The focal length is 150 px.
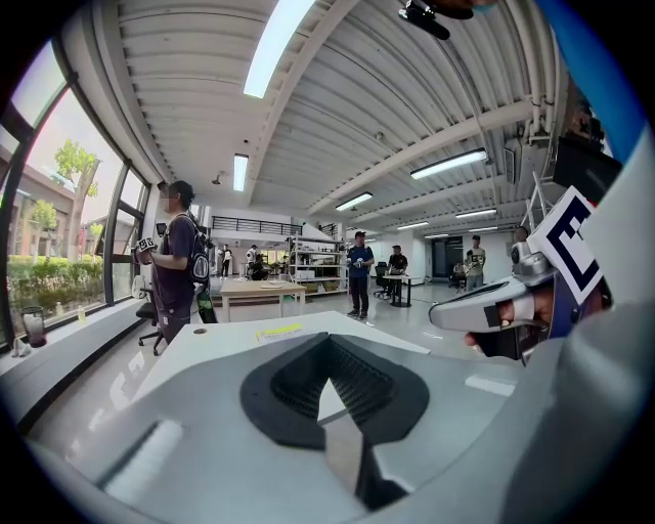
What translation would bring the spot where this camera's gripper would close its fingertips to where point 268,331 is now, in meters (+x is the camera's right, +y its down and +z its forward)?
(-0.236, 0.232, 0.451)

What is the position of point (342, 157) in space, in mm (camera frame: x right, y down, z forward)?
(277, -1746, 2341)

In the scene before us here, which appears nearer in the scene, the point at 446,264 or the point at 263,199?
the point at 263,199

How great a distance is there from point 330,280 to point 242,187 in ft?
11.767

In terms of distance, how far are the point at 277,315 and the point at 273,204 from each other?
3.243 m

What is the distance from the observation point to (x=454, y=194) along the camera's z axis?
2.877m

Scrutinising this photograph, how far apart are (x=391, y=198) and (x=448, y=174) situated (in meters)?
1.608

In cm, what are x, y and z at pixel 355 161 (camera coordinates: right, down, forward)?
(52.4, -174.8, 244.7)

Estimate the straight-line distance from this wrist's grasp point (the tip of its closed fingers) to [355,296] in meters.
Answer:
2.999

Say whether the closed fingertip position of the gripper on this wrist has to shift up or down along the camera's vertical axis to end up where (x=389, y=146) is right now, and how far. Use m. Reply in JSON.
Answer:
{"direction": "up", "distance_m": 1.818}

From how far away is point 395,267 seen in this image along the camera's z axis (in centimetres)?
405.4

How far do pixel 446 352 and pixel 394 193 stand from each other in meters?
3.602

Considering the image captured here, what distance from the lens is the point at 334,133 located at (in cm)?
181.1

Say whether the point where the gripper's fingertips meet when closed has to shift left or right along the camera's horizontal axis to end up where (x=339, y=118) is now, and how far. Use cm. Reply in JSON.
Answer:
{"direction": "right", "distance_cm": 15.8}

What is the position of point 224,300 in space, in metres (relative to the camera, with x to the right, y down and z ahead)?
(-1.048, 0.424, 1.405)

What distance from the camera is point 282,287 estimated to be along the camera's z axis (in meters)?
1.856

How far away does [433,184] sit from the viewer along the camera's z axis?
2.911m

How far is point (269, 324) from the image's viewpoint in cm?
66.0

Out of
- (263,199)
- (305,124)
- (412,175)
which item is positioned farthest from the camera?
(263,199)

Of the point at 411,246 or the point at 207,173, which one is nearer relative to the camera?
the point at 207,173

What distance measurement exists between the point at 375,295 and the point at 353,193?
317.2 cm

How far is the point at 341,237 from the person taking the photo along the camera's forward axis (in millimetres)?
5298

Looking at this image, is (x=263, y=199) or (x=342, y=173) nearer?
(x=342, y=173)

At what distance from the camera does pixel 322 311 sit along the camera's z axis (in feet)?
10.760

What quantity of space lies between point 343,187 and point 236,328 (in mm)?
3451

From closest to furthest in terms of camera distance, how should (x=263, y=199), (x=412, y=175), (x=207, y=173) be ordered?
(x=412, y=175) → (x=207, y=173) → (x=263, y=199)

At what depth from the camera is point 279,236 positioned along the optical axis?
18.791 ft
